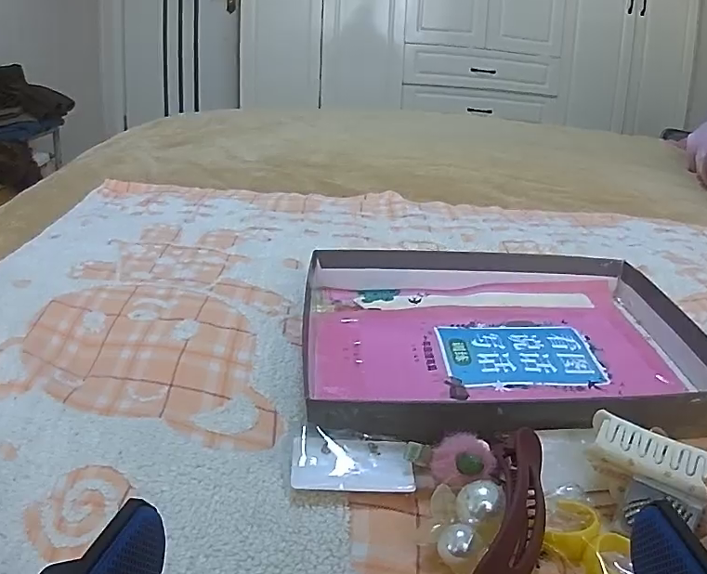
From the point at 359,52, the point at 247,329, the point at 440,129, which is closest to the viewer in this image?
the point at 247,329

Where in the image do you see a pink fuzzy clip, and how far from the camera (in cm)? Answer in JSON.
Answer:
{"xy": [463, 458], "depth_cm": 26.7}

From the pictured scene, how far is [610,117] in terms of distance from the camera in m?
2.715

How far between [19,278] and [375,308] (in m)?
0.364

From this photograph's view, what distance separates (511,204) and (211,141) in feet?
2.387

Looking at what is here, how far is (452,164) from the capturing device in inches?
41.12

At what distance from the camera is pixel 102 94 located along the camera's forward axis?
3.184 metres

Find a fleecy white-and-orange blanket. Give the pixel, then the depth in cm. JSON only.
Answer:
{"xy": [173, 504], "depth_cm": 26.6}

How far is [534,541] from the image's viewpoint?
22.6 centimetres

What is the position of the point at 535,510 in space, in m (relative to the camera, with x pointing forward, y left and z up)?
(0.234, -0.082, -0.099)

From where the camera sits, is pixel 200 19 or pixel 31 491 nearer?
pixel 31 491

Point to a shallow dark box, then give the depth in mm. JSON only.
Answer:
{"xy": [526, 411], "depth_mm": 306}

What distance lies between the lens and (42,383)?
361 millimetres

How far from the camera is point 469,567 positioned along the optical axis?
0.757 ft

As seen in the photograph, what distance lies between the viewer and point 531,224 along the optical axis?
715 mm

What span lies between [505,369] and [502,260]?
0.147 m

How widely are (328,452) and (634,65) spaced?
9.890ft

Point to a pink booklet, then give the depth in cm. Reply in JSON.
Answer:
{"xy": [470, 351], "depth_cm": 41.9}

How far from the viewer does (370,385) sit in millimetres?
380

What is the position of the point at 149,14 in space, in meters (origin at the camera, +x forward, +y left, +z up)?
(2.996, 1.227, 1.647)

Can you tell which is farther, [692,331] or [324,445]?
[692,331]

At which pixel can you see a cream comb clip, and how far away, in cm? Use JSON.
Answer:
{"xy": [651, 458], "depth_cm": 25.7}
